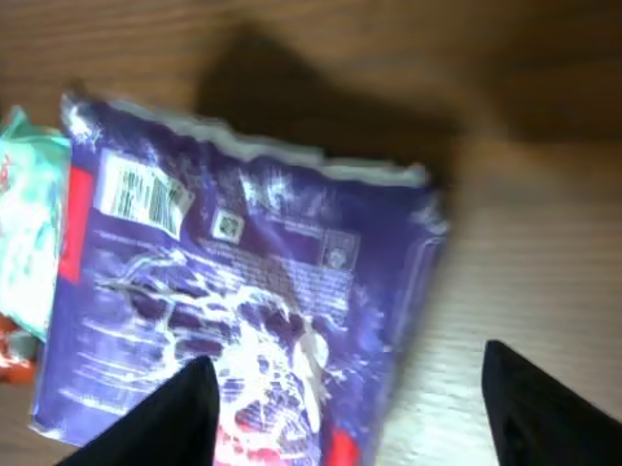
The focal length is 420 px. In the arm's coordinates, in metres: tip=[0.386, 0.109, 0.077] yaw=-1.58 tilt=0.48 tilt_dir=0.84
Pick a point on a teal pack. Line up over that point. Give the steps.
Teal pack: at (33, 157)
Spot straight below the gripper: (378, 337)
Error right in the image ≈ -0.173 m
Error up in the image ≈ 0.056 m
Image right, in the arm's axes = (cos(yaw), sin(yaw)) = (cos(-1.58), sin(-1.58)) = (-0.009, -1.000)
Image up, in the arm's axes = (-sin(yaw), cos(yaw)) = (1.000, -0.009)
Move = error right * image right + error up * image up = -0.173 * (-0.009, -1.000) + 0.056 * (1.000, -0.009) = (0.058, 0.172) m
Target = tip + move = (0.386, 0.109) + (0.058, 0.172) = (0.444, 0.281) m
Distance to move = sqrt(0.058^2 + 0.172^2) = 0.182 m
Lined up to begin with (within 0.02 m)? 0.182 >= 0.02, so no
